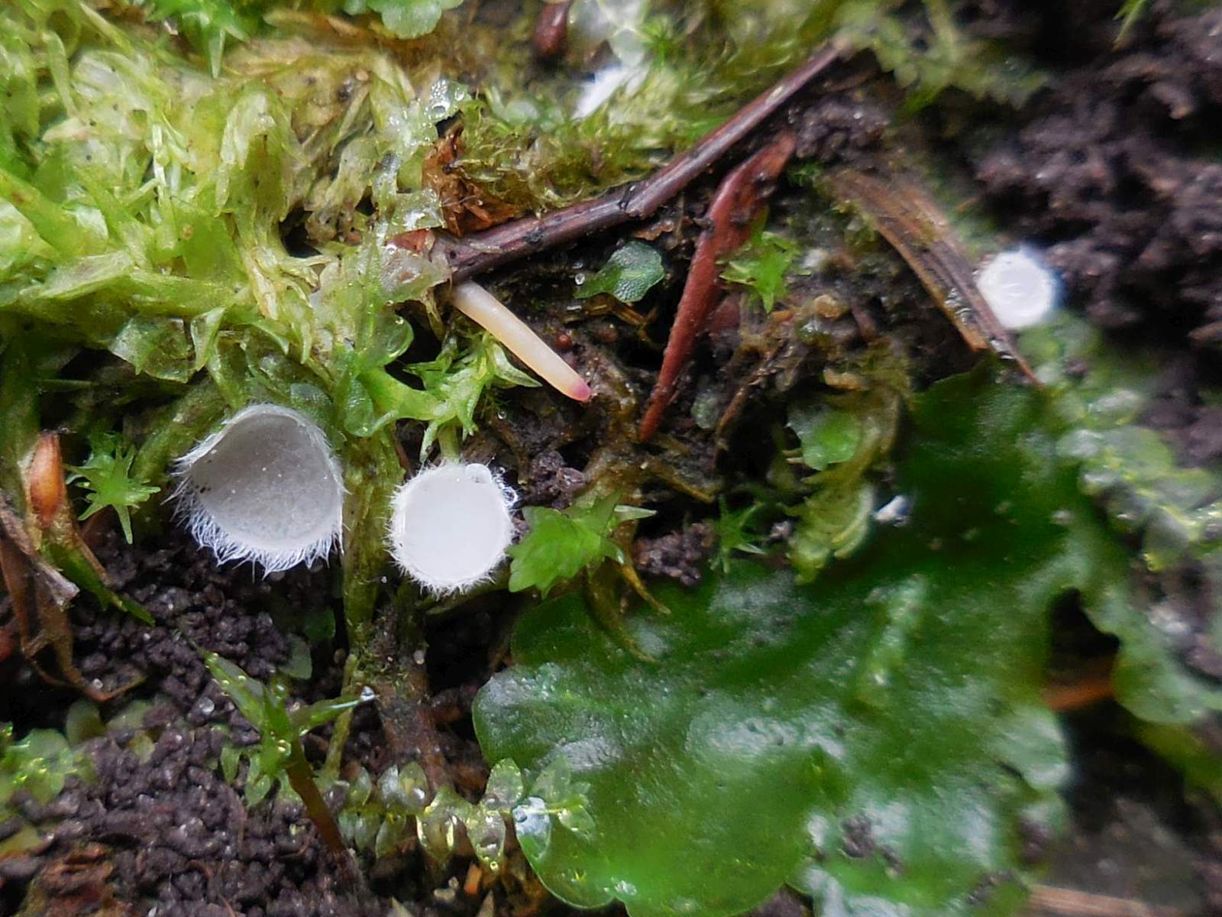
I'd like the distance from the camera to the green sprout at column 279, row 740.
I'd say 29mm.
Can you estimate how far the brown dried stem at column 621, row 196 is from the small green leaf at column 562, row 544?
The distance is about 10mm.
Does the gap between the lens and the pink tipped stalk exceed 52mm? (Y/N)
N
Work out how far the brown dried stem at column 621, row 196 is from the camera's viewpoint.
I'd estimate 32mm.
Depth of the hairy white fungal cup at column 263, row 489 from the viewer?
I'd say 33mm.
